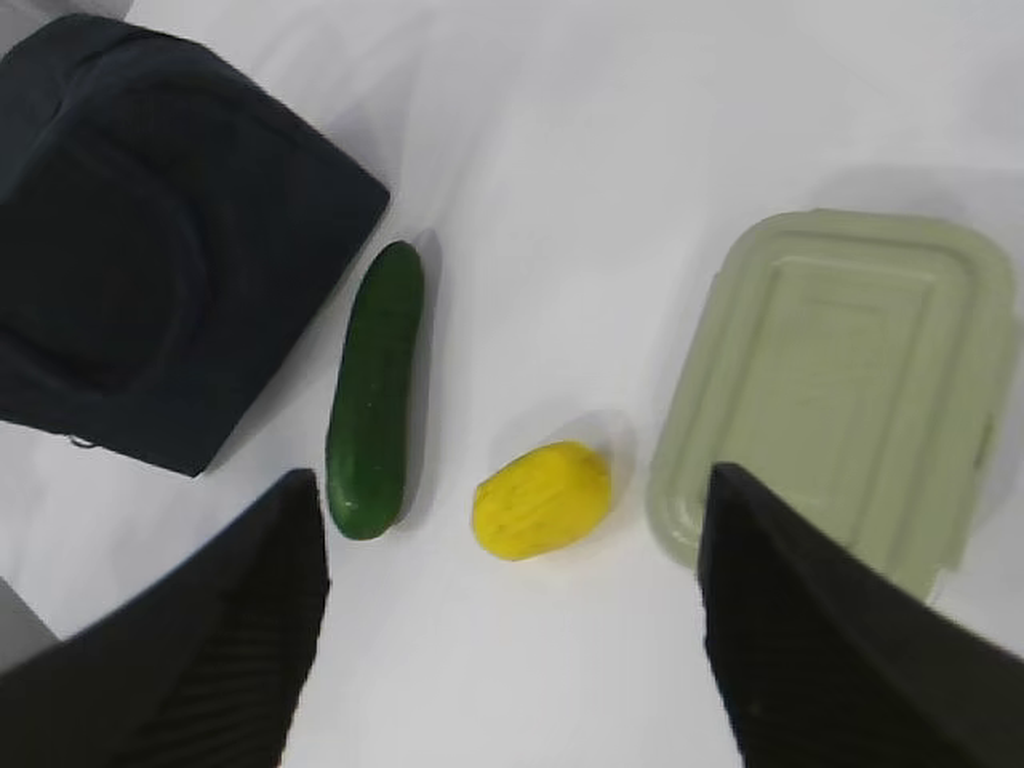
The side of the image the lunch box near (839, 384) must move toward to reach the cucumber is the left.
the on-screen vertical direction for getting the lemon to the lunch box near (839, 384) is up
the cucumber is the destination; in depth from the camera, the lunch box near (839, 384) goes farther
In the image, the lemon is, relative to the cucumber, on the right.
